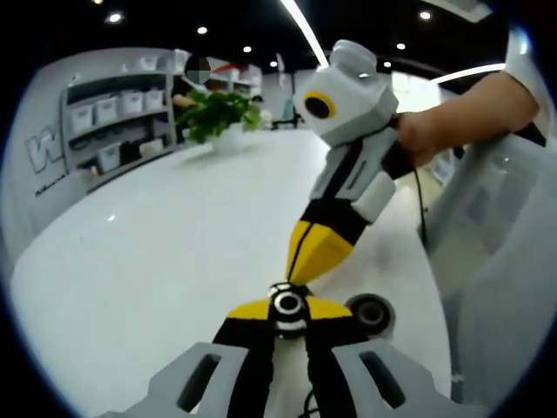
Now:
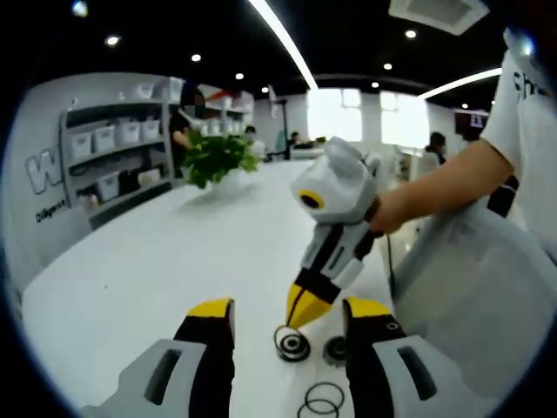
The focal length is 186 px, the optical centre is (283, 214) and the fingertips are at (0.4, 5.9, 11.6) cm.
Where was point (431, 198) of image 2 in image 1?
[463, 123]
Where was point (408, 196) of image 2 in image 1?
[437, 118]
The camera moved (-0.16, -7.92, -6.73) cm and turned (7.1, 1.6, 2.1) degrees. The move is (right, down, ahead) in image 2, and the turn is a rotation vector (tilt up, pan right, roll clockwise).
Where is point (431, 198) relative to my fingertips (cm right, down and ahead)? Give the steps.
Same point in image 1: (463, 123)
Lens distortion: too large to triangulate
Depth by eye ≈ 20.1 cm
Right of the camera ≈ 20.8 cm
Down from the camera ≈ -2.3 cm
From the fingertips = (right, down, depth) - fingertips = (20.8, -2.3, 20.1) - (0.4, 5.9, 11.6) = (20.4, -8.2, 8.5) cm
Between the fingers? no
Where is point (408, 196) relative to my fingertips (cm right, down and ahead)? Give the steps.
Same point in image 1: (437, 118)
Lens distortion: too large to triangulate
Depth by eye ≈ 20.8 cm
Right of the camera ≈ 16.7 cm
Down from the camera ≈ -2.4 cm
From the fingertips = (right, down, depth) - fingertips = (16.7, -2.4, 20.8) - (0.4, 5.9, 11.6) = (16.3, -8.3, 9.2) cm
Between the fingers? no
